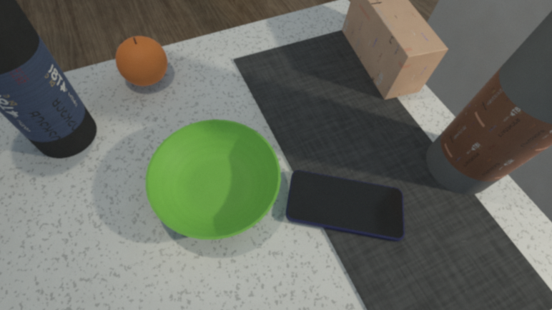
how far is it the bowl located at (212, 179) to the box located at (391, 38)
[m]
~0.309 m.
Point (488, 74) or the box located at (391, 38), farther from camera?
Point (488, 74).
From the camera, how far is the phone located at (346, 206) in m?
~0.412 m.
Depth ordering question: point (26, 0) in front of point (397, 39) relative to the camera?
No.
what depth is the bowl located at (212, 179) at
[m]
~0.423 m.
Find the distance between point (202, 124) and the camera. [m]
~0.428 m.
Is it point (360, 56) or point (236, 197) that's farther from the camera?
Point (360, 56).
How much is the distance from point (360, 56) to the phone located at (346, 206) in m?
~0.269 m.
